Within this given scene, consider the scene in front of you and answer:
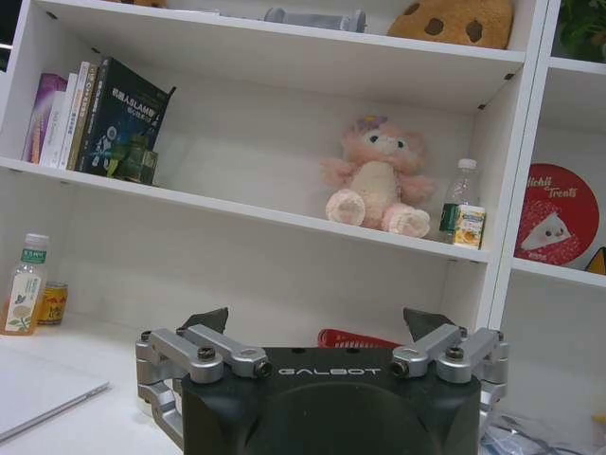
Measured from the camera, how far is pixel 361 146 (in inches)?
31.32

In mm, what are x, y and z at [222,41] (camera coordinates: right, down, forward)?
(-155, -386, 750)

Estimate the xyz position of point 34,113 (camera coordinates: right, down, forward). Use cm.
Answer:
(-57.7, -25.6, 79.9)

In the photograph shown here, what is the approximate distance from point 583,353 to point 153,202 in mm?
1063

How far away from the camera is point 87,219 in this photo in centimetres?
96.7

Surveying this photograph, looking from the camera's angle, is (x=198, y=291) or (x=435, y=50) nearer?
(x=435, y=50)

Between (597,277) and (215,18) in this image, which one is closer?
(597,277)

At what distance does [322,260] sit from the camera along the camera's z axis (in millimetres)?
886

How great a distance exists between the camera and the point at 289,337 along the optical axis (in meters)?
0.89

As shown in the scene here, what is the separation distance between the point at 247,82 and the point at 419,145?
0.45 metres

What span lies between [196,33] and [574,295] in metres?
0.98

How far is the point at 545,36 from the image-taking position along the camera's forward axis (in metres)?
0.62

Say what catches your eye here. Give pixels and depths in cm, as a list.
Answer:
- laptop (44, 394): 52.3 cm

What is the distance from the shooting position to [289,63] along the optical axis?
0.79m

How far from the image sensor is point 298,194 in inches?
35.45

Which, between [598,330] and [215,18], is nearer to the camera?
[215,18]

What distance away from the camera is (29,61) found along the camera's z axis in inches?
30.39

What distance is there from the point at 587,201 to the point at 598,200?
118mm
